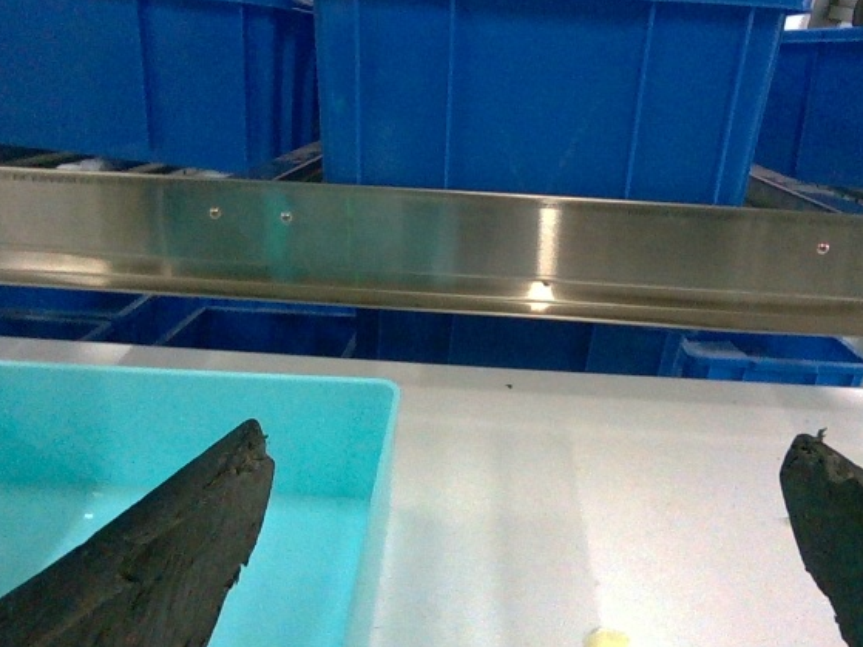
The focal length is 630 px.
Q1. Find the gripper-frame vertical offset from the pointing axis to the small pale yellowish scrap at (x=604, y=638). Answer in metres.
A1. 0.266 metres down

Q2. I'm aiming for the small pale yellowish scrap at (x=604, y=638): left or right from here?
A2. right

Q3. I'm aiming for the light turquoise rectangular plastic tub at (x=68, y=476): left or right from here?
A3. left

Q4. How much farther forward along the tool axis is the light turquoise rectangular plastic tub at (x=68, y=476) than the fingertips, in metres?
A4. 0.223 metres

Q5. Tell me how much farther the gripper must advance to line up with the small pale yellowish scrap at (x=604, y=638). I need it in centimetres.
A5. 13.1 centimetres

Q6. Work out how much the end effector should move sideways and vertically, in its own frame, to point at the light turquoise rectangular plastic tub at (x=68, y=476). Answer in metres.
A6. 0.285 metres to the left, 0.241 metres down

